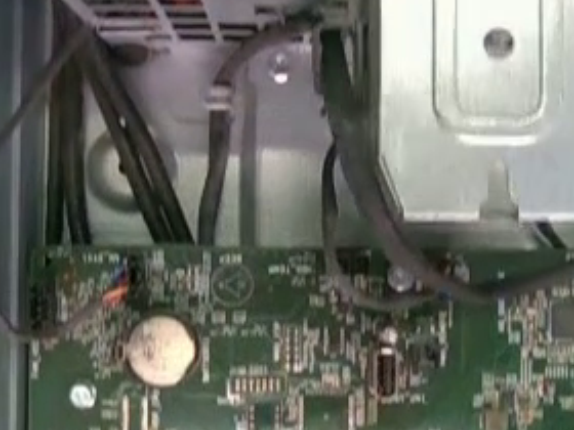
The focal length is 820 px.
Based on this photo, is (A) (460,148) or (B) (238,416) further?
(B) (238,416)

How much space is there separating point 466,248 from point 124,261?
104 millimetres

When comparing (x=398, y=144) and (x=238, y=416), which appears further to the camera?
(x=238, y=416)

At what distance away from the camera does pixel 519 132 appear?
164mm

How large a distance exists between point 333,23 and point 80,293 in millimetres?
117

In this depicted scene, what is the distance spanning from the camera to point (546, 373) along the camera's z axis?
0.25 metres

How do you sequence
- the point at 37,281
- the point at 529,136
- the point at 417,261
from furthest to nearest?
1. the point at 37,281
2. the point at 417,261
3. the point at 529,136

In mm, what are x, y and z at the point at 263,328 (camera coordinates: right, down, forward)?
(-7, 35, 249)

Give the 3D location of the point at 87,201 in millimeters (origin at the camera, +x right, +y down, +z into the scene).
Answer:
(-64, -4, 265)

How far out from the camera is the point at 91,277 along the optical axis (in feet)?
0.81

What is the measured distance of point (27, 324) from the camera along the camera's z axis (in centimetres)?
24.3

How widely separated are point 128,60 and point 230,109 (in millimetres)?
37

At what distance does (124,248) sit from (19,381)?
0.163 ft

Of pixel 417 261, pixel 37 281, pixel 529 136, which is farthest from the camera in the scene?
pixel 37 281

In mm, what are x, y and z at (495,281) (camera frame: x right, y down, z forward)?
(61, 19, 236)

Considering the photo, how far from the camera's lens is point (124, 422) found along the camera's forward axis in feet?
0.81

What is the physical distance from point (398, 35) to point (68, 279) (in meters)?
0.13

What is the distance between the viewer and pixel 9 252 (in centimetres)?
23.8

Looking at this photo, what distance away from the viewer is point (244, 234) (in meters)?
0.26

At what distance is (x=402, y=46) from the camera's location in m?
0.17

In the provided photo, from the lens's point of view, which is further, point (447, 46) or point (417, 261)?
point (417, 261)

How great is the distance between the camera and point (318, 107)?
0.26 m

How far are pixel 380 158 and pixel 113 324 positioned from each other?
0.387 feet
